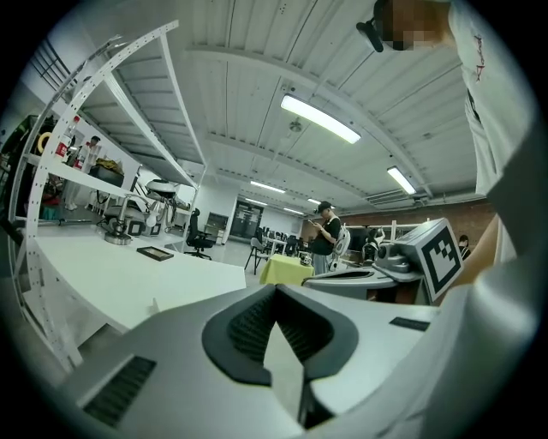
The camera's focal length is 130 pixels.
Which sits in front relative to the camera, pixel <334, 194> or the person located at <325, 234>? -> person located at <325, 234>
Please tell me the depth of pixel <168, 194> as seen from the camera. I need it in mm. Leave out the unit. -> 1159
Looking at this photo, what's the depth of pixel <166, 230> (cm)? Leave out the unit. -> 116.2
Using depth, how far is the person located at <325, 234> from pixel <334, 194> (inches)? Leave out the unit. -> 125.2
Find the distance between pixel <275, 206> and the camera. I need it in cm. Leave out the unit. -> 463.1
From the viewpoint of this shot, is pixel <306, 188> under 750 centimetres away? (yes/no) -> Yes.
